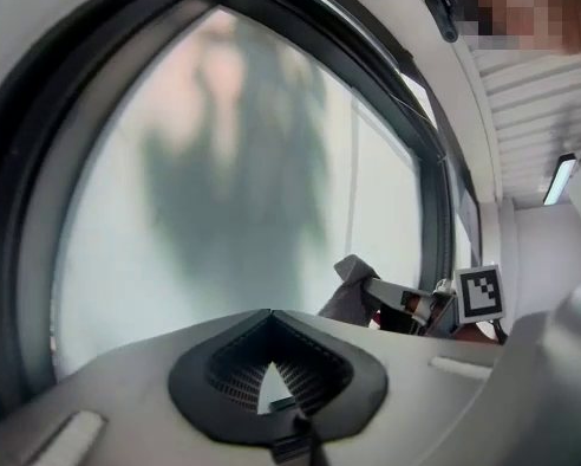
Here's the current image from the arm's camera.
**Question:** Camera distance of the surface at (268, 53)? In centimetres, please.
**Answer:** 25.0 centimetres.

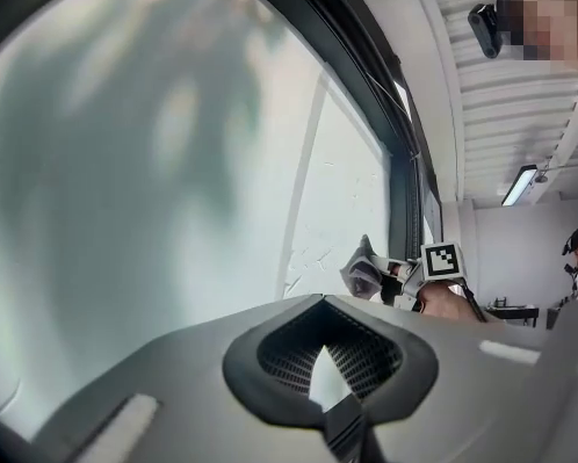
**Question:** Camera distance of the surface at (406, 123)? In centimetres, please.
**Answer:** 38.3 centimetres.

